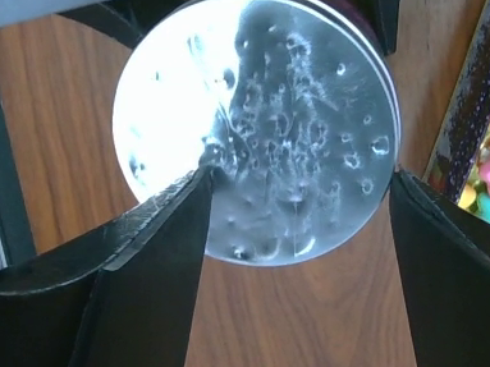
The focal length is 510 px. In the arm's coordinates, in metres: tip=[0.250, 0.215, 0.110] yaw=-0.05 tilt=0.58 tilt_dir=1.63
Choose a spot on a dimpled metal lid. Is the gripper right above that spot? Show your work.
Dimpled metal lid: pixel (256, 85)
Going straight down, the gripper lands at: (297, 178)
Gap right in the picture ≈ -0.011 m
Gap up in the picture ≈ 0.028 m
Picture right, in the arm's axes = (cos(yaw), sin(yaw)) = (cos(-0.05), sin(-0.05)) = (0.999, -0.050)
Picture up, in the arm's axes = (-sin(yaw), cos(yaw)) = (0.050, 0.999)
Move = gap right × picture right + gap up × picture up = -0.011 × (0.999, -0.050) + 0.028 × (0.050, 0.999) = (-0.010, 0.029) m
Goal = tip + move = (0.250, 0.215) + (-0.010, 0.029) = (0.240, 0.244) m
Distance to move = √((-0.010)² + 0.029²) = 0.031 m
Lined up (within 0.02 m)? 0.031 ≥ 0.02, so no
